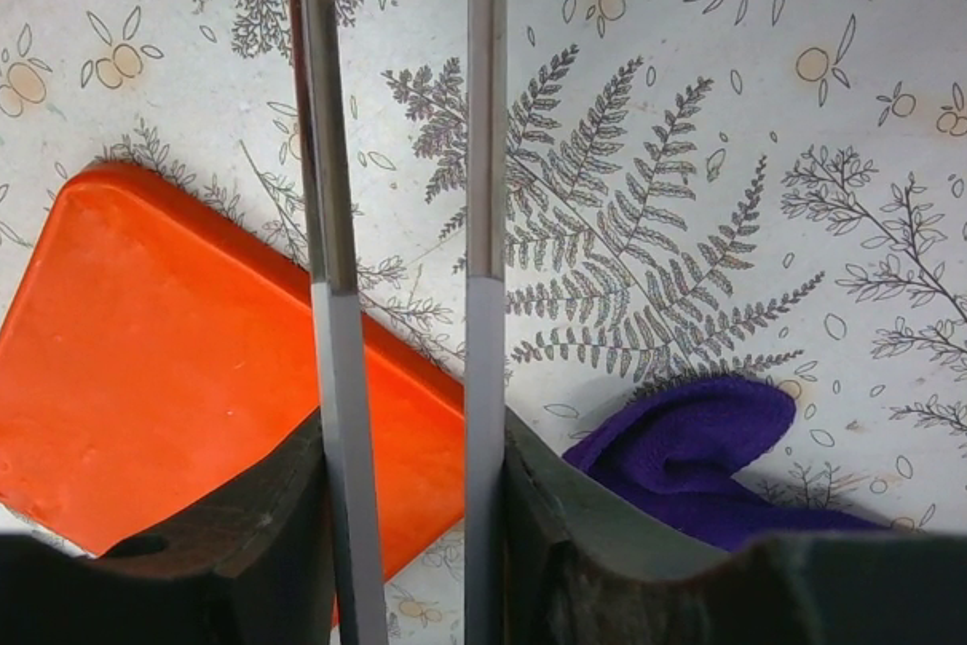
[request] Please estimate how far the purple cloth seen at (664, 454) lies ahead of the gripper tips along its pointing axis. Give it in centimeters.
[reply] 3.3 cm
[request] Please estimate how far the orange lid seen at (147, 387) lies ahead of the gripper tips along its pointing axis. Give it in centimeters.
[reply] 7.2 cm
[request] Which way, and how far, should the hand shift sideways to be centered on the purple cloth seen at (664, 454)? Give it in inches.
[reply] 3.2 in to the right
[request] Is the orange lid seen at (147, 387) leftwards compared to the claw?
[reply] Yep
